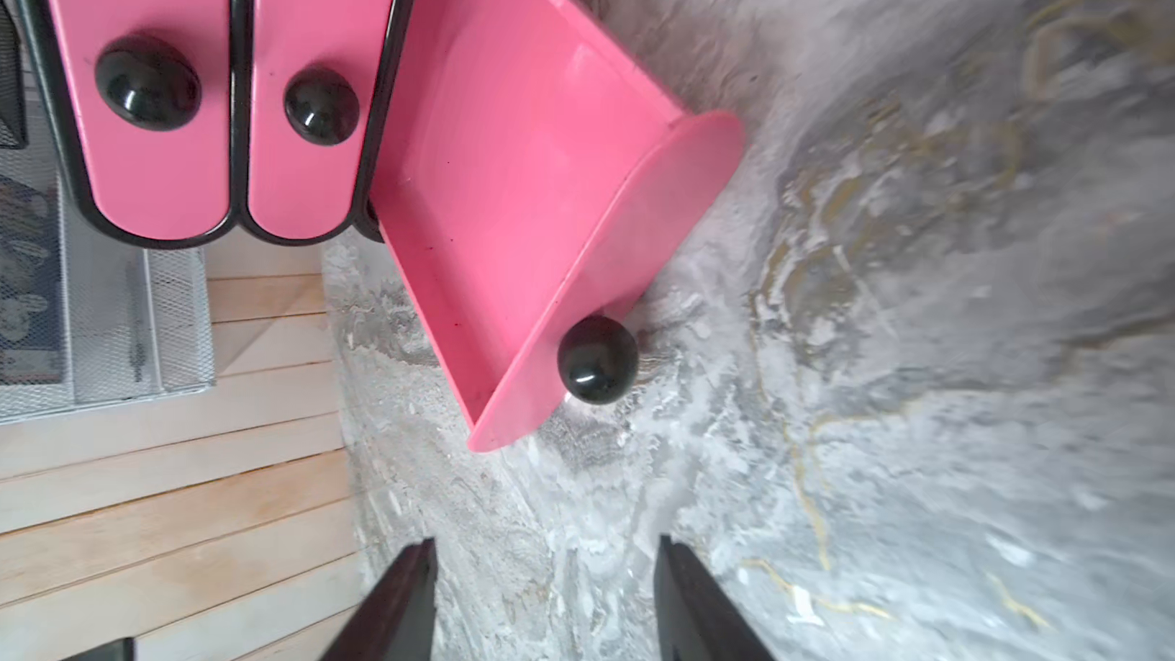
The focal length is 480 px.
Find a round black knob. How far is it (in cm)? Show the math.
Location: (147, 81)
Edge pixels: (117, 114), (178, 53)
Size in the image = √((178 - 117)² + (114 - 53)²) = 86 px
Physical size ≈ 2.9 cm
Distance from the camera = focal length × physical size / size in the image = 480 × 2.9 / 86 = 16.2 cm
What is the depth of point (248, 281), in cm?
65.7
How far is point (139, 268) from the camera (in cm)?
55.0
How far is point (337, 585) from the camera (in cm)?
64.4
